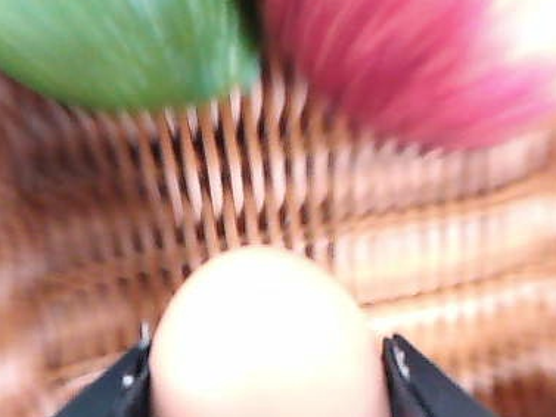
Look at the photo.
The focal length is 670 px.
[request] How far is the egg at (269, 401) from me, looking through this camera?
[reply] ~10.0 cm
[request] Going by depth from the camera, is the surface at (441, 239) the nearer one relative to the surface at (354, 18)? Answer yes or no.
[reply] No
[request] What depth would a depth sensor at the camera report for the surface at (173, 282)?
[reply] ~17.2 cm
